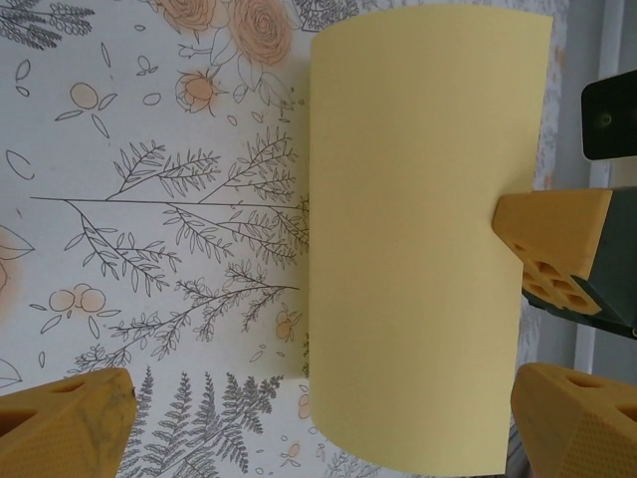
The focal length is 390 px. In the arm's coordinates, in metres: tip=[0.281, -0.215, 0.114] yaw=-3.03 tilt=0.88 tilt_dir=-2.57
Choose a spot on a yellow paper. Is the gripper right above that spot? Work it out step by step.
Yellow paper: pixel (428, 94)
Spot straight below the gripper: (140, 310)
Offset right in the image ≈ 0.077 m
Offset up in the image ≈ 0.084 m
Image right, in the arm's axes = (cos(yaw), sin(yaw)) = (cos(-3.03), sin(-3.03)) = (-0.994, -0.111)
Image up, in the arm's axes = (-sin(yaw), cos(yaw)) = (0.111, -0.994)
Move = offset right · image right + offset up · image up = 0.077 · (-0.994, -0.111) + 0.084 · (0.111, -0.994) = (-0.067, -0.092) m
Goal = tip + move = (0.281, -0.215) + (-0.067, -0.092) = (0.214, -0.307) m
Distance to move = √((-0.067)² + (-0.092)²) = 0.114 m
Lined up (within 0.02 m)? 0.114 ≥ 0.02, so no
